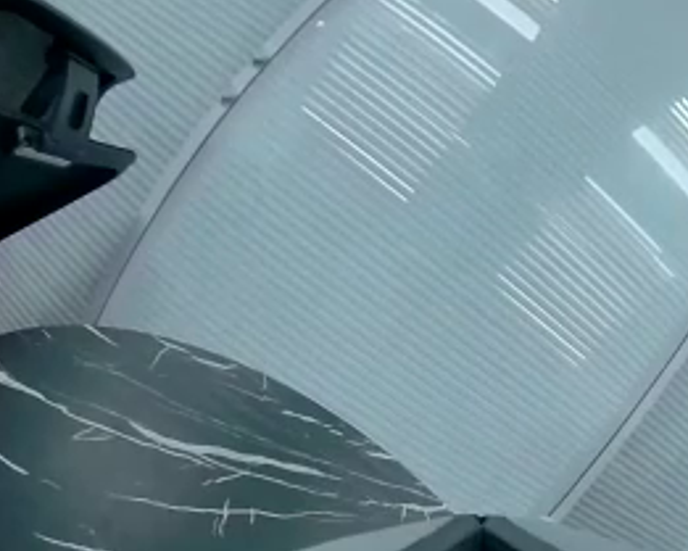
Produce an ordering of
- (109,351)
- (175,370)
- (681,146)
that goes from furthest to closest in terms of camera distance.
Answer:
1. (681,146)
2. (175,370)
3. (109,351)

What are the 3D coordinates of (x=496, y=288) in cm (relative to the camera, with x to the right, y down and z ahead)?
(29.1, 2.2, 72.9)

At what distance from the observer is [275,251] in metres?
0.800

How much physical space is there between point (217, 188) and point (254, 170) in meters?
0.082

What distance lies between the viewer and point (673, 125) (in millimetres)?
666

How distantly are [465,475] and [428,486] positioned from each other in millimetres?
81

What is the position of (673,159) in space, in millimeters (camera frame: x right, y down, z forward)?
(692, -285, 666)

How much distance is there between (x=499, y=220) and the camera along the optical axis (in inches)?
28.74

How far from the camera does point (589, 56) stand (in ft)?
2.304

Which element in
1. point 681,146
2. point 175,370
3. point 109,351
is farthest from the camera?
point 681,146

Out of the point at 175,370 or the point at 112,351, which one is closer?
the point at 112,351

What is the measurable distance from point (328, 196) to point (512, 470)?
676 millimetres

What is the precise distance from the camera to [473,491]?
72.9 cm

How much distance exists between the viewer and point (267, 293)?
2.627 feet

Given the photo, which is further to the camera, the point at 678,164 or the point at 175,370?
the point at 678,164

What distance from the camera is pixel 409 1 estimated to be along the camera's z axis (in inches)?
30.13

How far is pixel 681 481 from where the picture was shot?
0.652 metres

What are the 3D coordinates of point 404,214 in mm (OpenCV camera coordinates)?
(112, -117, 761)

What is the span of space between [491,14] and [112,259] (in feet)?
3.049

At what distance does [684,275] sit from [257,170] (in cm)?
92.9

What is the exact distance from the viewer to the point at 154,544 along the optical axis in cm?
30.7

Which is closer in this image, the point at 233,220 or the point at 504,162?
the point at 504,162

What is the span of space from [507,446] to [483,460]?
5.7cm
